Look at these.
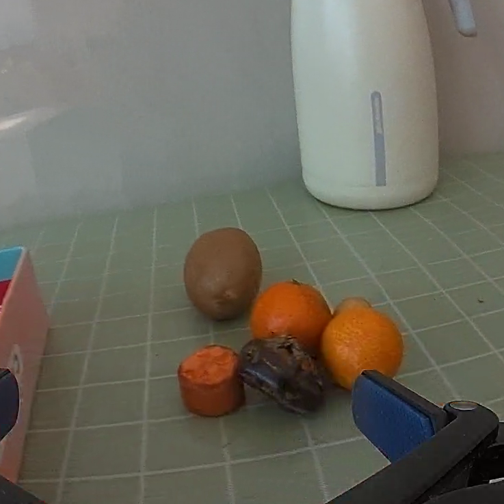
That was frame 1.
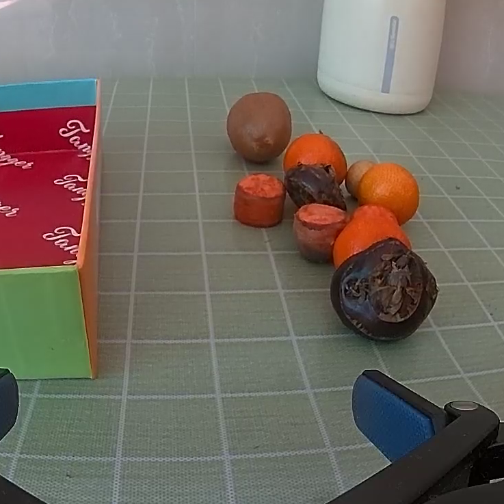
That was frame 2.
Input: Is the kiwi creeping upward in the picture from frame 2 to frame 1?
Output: No.
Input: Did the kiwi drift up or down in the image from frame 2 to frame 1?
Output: Down.
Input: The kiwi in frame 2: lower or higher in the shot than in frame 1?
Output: Higher.
